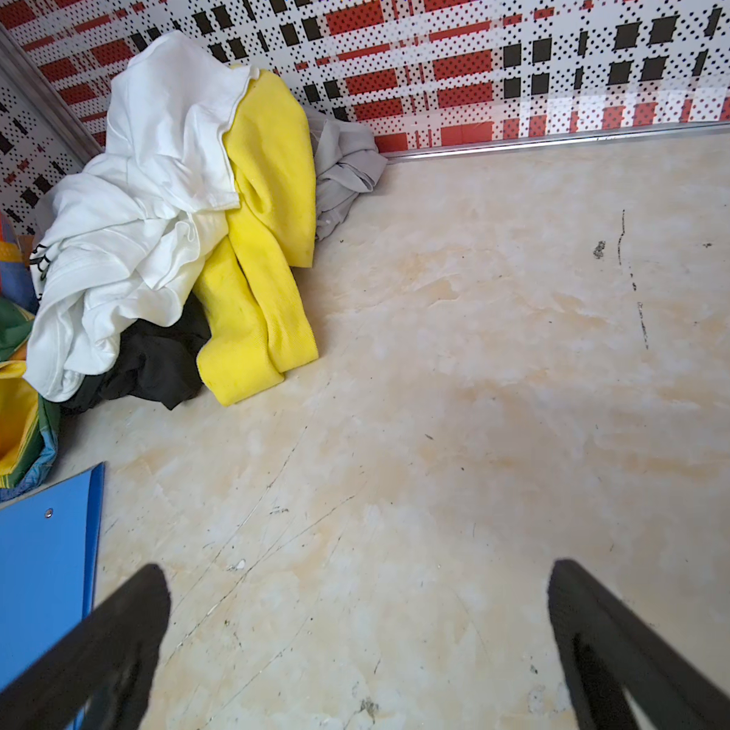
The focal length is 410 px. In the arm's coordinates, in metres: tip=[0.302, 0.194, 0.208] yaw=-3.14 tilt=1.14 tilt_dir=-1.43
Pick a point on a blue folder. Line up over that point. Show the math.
Blue folder: at (17, 564)
Going straight down, the gripper lands at: (450, 653)
Offset right in the image ≈ -0.365 m
Offset up in the image ≈ 0.069 m
Image right, in the arm's axes = (cos(yaw), sin(yaw)) = (cos(-3.14), sin(-3.14)) = (-1.000, -0.002)
Image up, in the arm's axes = (-sin(yaw), cos(yaw)) = (0.002, -1.000)
Move = offset right · image right + offset up · image up = -0.365 · (-1.000, -0.002) + 0.069 · (0.002, -1.000) = (0.365, -0.068) m
New position = tip + move = (0.302, 0.194) + (0.365, -0.068) = (0.667, 0.126) m
Length of the move = √(0.365² + (-0.068)²) = 0.371 m
Lined up to begin with (within 0.02 m)? 0.371 ≥ 0.02, so no
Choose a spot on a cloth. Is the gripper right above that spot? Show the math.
Cloth: at (131, 219)
Going straight down, the gripper lands at: (450, 653)
Offset right in the image ≈ -0.239 m
Offset up in the image ≈ 0.312 m
Image right, in the arm's axes = (cos(yaw), sin(yaw)) = (cos(-3.14), sin(-3.14)) = (-1.000, -0.002)
Image up, in the arm's axes = (-sin(yaw), cos(yaw)) = (0.002, -1.000)
Move = offset right · image right + offset up · image up = -0.239 · (-1.000, -0.002) + 0.312 · (0.002, -1.000) = (0.240, -0.312) m
New position = tip + move = (0.302, 0.194) + (0.240, -0.312) = (0.542, -0.118) m
Length of the move = √(0.240² + (-0.312)²) = 0.394 m
Lined up (within 0.02 m)? 0.394 ≥ 0.02, so no
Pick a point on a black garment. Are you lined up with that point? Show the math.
Black garment: at (155, 368)
Going straight down, the gripper lands at: (450, 653)
Offset right in the image ≈ -0.236 m
Offset up in the image ≈ 0.206 m
Image right, in the arm's axes = (cos(yaw), sin(yaw)) = (cos(-3.14), sin(-3.14)) = (-1.000, -0.002)
Image up, in the arm's axes = (-sin(yaw), cos(yaw)) = (0.002, -1.000)
Move = offset right · image right + offset up · image up = -0.236 · (-1.000, -0.002) + 0.206 · (0.002, -1.000) = (0.236, -0.206) m
New position = tip + move = (0.302, 0.194) + (0.236, -0.206) = (0.538, -0.012) m
Length of the move = √(0.236² + (-0.206)²) = 0.313 m
Lined up (within 0.02 m)? 0.313 ≥ 0.02, so no
